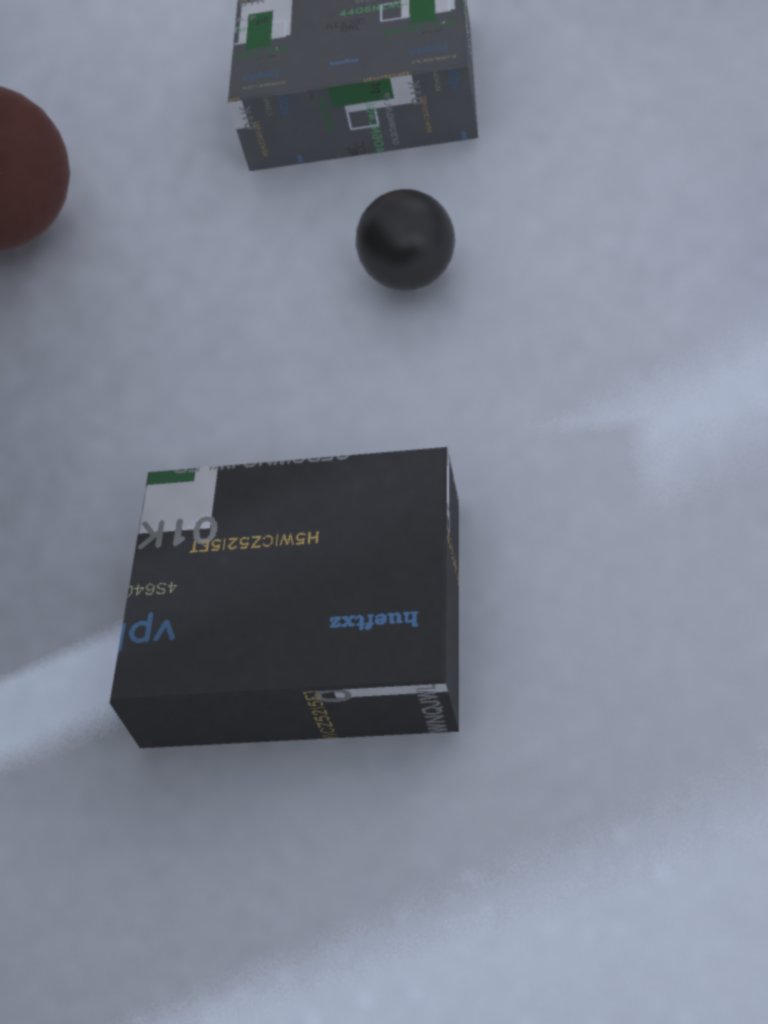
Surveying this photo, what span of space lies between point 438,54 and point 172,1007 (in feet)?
1.032

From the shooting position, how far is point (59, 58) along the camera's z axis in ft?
1.864

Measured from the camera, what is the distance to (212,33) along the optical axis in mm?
560

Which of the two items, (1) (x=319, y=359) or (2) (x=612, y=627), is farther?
(1) (x=319, y=359)

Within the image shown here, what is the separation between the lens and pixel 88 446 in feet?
1.435

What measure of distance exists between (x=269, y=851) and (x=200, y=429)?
0.143m

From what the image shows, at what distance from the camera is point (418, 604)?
13.77 inches

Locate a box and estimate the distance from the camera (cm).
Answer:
(349, 78), 47.4 cm

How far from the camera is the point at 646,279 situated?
439mm

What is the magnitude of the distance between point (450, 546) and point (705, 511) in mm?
72

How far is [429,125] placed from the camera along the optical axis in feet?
1.600

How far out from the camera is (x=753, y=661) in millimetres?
354

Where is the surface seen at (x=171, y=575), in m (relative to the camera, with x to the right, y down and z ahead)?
(-0.056, 0.017, 0.368)

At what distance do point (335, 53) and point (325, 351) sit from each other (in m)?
0.115

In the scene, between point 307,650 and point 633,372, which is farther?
point 633,372

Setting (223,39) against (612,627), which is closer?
(612,627)

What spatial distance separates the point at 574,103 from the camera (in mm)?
495

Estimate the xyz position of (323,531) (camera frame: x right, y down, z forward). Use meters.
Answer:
(-0.016, 0.005, 0.368)
